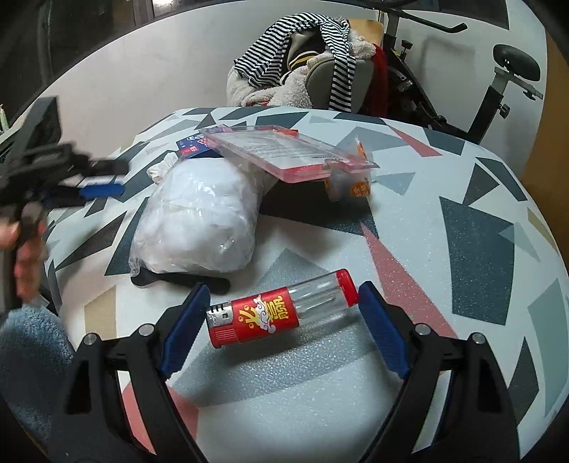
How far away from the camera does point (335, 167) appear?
154mm

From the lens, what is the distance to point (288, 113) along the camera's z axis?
1.426 ft

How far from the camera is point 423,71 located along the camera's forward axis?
2.618ft

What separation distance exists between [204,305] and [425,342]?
10.5cm

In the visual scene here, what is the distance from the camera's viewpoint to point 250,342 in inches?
4.82

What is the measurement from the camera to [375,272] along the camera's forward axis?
0.15 meters

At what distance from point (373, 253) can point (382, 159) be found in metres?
0.16

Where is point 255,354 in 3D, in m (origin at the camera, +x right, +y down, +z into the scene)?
(-0.018, 0.077, 0.117)

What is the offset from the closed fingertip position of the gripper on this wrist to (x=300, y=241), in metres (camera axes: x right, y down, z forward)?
(0.011, -0.026, 0.048)

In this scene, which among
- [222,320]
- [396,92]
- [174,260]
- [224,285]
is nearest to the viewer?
[222,320]

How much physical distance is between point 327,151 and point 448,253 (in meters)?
0.14

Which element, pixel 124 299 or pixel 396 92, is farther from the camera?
pixel 396 92

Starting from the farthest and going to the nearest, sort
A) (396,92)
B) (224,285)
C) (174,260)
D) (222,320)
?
1. (396,92)
2. (224,285)
3. (174,260)
4. (222,320)

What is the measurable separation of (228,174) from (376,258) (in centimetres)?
13.0

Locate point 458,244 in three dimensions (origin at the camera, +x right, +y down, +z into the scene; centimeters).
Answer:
(15.8, 1.5, 15.3)

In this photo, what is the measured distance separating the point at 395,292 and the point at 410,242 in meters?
0.05

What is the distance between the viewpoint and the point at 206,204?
13.4cm

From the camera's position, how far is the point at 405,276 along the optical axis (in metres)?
0.14

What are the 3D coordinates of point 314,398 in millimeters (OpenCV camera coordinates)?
(16, 95, 94)

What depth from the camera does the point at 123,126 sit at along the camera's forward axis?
84.8 centimetres

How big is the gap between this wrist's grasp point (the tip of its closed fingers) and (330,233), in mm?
71

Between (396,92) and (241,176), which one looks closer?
(241,176)

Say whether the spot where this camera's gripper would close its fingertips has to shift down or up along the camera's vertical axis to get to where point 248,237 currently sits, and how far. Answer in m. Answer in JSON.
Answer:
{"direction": "up", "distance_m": 0.031}

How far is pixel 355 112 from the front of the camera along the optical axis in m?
0.69

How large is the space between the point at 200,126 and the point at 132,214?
30.1 cm

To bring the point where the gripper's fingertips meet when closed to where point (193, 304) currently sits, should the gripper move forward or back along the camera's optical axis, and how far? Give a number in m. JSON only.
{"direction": "back", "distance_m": 0.036}

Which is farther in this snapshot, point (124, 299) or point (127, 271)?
point (127, 271)
